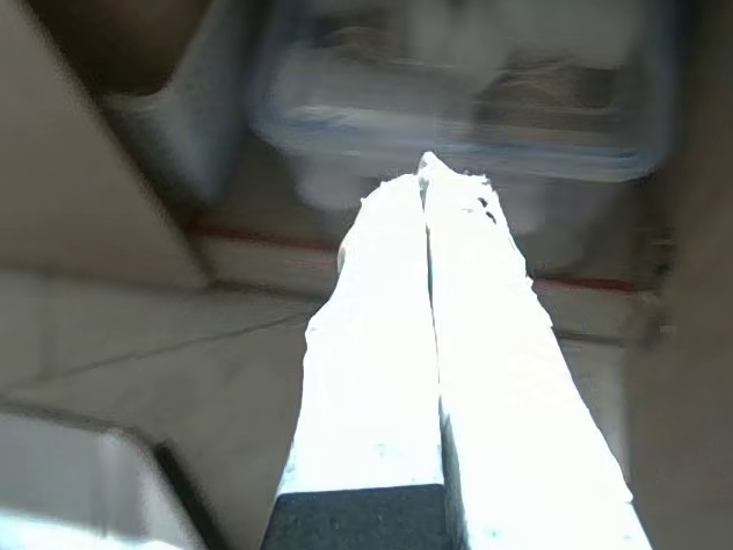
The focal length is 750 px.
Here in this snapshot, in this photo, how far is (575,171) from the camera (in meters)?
0.50

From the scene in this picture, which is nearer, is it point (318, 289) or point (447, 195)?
point (447, 195)

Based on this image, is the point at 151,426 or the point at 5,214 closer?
the point at 5,214

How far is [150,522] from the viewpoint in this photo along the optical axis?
0.50 metres

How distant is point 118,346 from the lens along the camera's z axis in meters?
0.80

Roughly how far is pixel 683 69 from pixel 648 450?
295 mm

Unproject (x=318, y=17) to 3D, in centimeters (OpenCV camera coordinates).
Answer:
(-3.9, -21.1, 60.6)

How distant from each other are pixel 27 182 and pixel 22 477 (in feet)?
0.73

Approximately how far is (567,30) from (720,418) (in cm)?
31.3

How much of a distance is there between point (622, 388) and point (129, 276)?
0.51m

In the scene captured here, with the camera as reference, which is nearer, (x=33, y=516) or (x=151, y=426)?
(x=33, y=516)

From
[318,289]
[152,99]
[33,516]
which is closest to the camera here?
[33,516]

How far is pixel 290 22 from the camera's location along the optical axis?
583 millimetres

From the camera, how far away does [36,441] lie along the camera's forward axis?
516mm

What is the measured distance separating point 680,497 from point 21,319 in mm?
671

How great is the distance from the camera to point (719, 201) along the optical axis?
1.508ft

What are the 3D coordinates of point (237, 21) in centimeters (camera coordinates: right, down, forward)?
(-11.4, -22.4, 65.0)

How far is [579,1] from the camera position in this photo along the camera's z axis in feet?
1.88

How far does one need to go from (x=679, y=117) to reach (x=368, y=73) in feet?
0.79

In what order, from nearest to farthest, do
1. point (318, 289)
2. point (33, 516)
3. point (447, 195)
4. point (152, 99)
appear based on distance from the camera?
point (447, 195), point (33, 516), point (152, 99), point (318, 289)

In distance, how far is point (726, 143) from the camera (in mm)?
458

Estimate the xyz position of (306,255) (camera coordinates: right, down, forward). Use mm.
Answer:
(-56, -18, 708)

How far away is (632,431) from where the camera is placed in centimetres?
64.4
